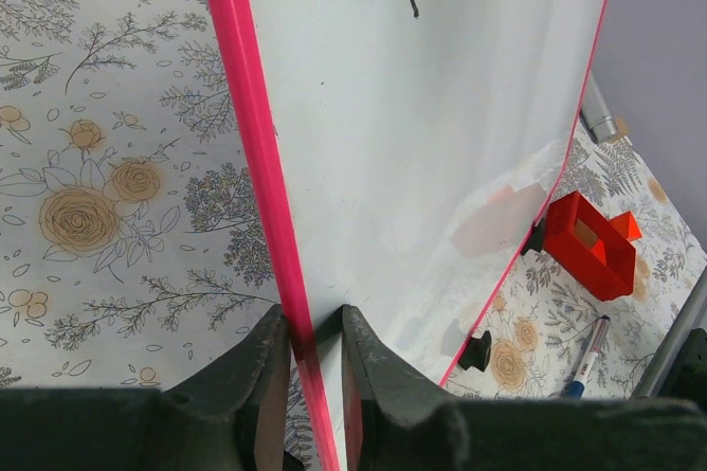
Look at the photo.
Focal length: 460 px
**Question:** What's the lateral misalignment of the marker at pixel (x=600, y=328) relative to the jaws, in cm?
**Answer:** 27.7 centimeters right

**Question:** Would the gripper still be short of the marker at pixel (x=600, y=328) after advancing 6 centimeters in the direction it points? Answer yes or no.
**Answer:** Yes

